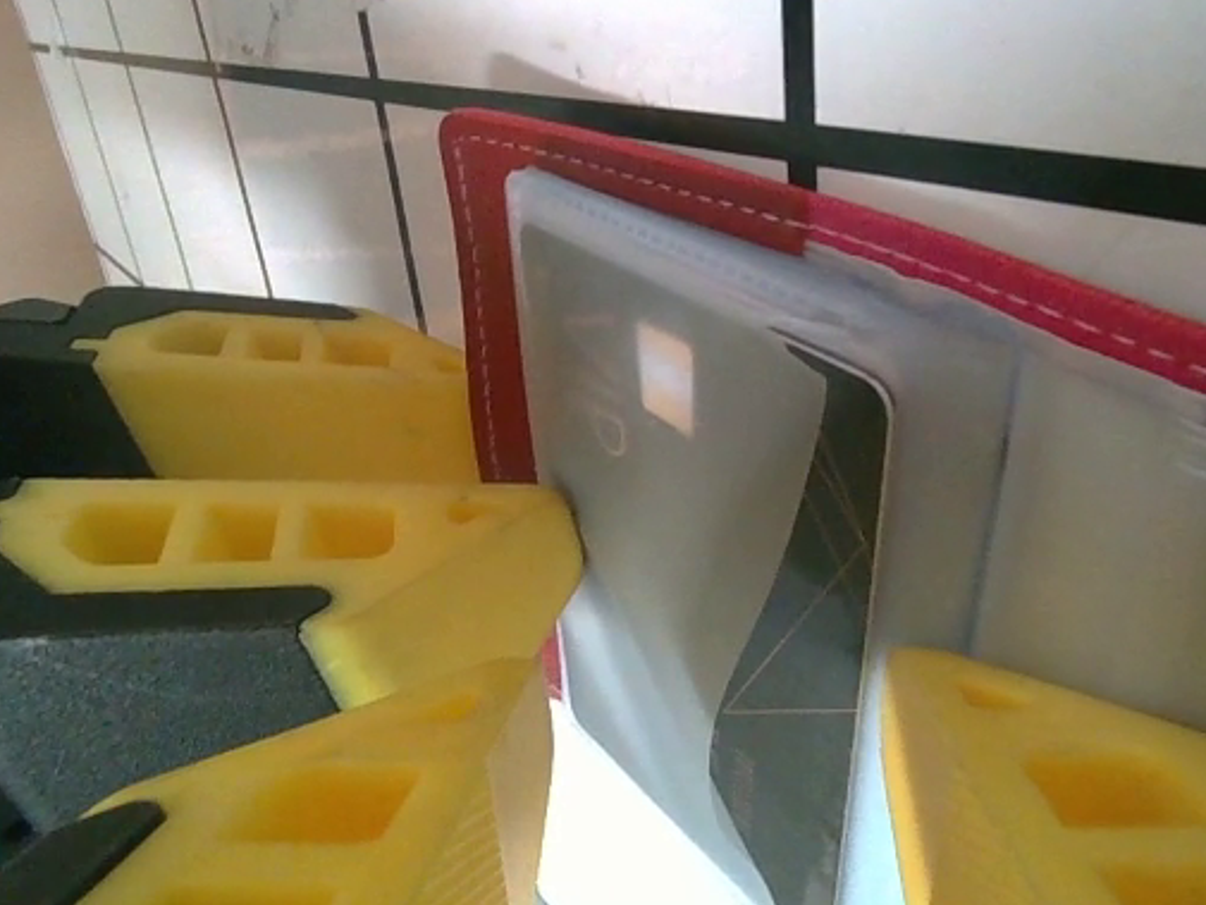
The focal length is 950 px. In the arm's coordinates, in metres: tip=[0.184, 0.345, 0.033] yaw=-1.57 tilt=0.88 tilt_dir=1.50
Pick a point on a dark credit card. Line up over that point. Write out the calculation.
Dark credit card: at (825, 588)
Where the gripper would land: (799, 651)
Error right in the image: about 0.003 m
Error up in the image: about 0.010 m
Image right, in the arm's axes = (cos(yaw), sin(yaw)) = (cos(-1.57), sin(-1.57)) = (0.001, -1.000)
Image up, in the arm's axes = (-sin(yaw), cos(yaw)) = (1.000, 0.001)
Move = error right * image right + error up * image up = 0.003 * (0.001, -1.000) + 0.010 * (1.000, 0.001) = (0.010, -0.003) m
Goal = tip + move = (0.184, 0.345) + (0.010, -0.003) = (0.194, 0.342) m
Length of the move = sqrt(0.010^2 + (-0.003)^2) = 0.010 m
Lined up before the move (within 0.02 m)? 0.010 < 0.02, so yes
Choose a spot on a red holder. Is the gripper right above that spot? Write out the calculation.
Red holder: at (648, 185)
Where the gripper would land: (799, 651)
Error right in the image: about -0.026 m
Error up in the image: about 0.045 m
Image right, in the arm's axes = (cos(yaw), sin(yaw)) = (cos(-1.57), sin(-1.57)) = (0.001, -1.000)
Image up, in the arm's axes = (-sin(yaw), cos(yaw)) = (1.000, 0.001)
Move = error right * image right + error up * image up = -0.026 * (0.001, -1.000) + 0.045 * (1.000, 0.001) = (0.045, 0.026) m
Goal = tip + move = (0.184, 0.345) + (0.045, 0.026) = (0.229, 0.371) m
Length of the move = sqrt(0.045^2 + 0.026^2) = 0.052 m
Lined up (within 0.02 m)? 0.052 >= 0.02, so no
